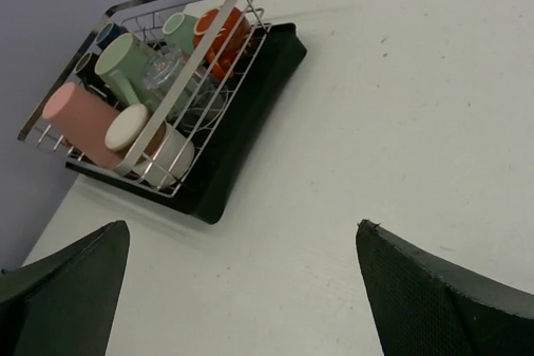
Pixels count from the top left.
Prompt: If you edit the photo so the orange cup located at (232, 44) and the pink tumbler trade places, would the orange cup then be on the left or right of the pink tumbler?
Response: left

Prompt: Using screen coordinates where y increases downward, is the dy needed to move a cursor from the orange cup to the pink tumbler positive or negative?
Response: positive

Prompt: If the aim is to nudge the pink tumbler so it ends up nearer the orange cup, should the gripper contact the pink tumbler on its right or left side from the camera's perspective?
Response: left

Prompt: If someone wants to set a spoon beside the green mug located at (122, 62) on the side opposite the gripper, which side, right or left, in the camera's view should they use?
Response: left

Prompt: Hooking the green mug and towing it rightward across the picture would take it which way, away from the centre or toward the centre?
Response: toward the centre

